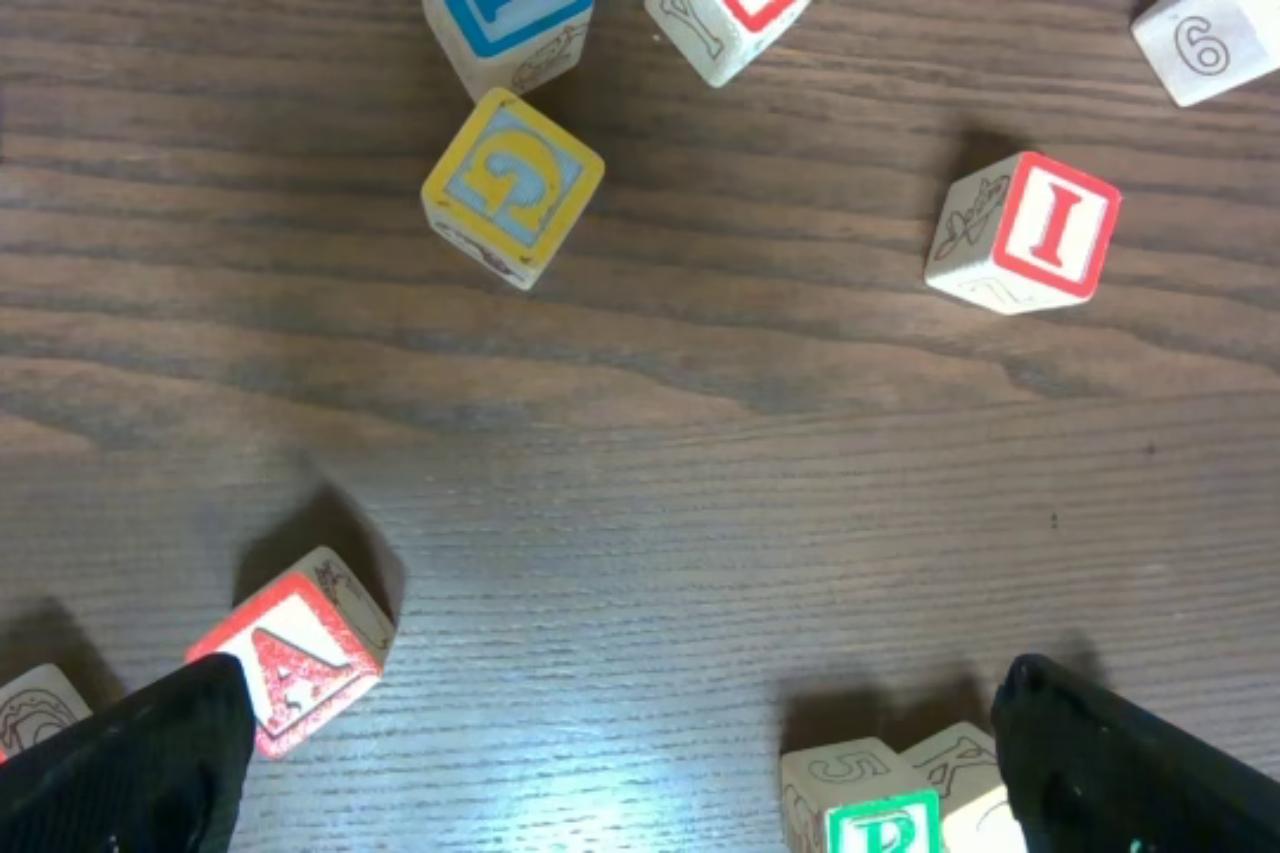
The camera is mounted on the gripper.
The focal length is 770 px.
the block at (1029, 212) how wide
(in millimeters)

My estimate is 42 mm.

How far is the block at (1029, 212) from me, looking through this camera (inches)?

Around 7.4 in.

